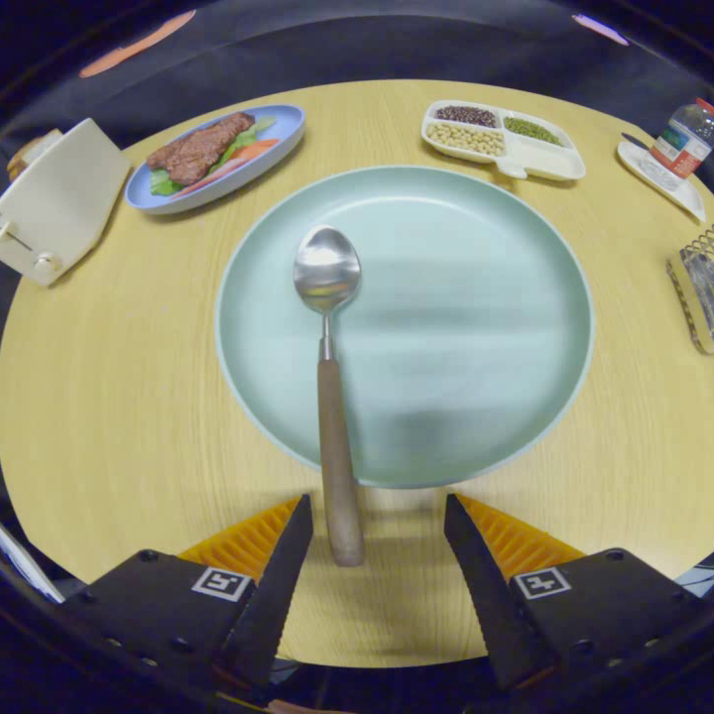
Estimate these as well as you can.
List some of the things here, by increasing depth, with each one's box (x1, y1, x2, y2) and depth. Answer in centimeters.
1. light green round plate: [216, 167, 594, 488], 17.4 cm
2. spoon with wooden handle: [294, 225, 364, 566], 17.9 cm
3. white divided plate: [421, 100, 586, 180], 21.0 cm

